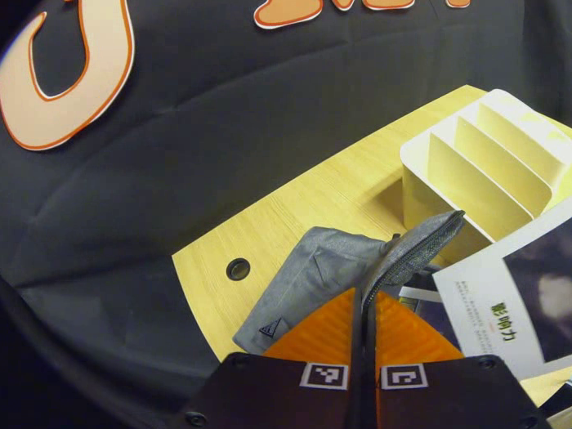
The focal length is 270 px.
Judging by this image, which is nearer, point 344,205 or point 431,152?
point 431,152

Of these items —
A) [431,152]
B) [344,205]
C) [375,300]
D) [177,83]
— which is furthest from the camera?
[344,205]

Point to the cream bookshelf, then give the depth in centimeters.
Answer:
(484,158), 38.5 centimeters

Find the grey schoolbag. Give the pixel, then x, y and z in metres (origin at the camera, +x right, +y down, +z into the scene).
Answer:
[315, 273], at (0.048, 0.117, 0.444)

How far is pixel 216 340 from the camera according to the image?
0.457 m

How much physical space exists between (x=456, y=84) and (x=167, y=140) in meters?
0.937

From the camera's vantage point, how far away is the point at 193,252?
2.003ft

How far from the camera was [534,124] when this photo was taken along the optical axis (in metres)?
0.324

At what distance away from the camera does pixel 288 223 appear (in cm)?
57.1

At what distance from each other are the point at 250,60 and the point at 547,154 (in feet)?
1.881

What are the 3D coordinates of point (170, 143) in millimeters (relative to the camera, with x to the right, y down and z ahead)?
(-204, -125, 401)

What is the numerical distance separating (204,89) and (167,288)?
532 millimetres

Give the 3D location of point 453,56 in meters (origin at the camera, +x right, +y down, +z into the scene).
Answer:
(0.491, -0.566, 0.550)

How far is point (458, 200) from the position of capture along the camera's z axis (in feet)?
1.310

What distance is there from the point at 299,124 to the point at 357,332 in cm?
49.4

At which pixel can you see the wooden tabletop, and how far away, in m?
(296, 216), 0.577 m

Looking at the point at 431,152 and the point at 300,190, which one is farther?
the point at 300,190

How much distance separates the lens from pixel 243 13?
0.888 feet

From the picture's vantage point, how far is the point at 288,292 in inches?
17.14

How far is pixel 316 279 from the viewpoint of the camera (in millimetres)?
437
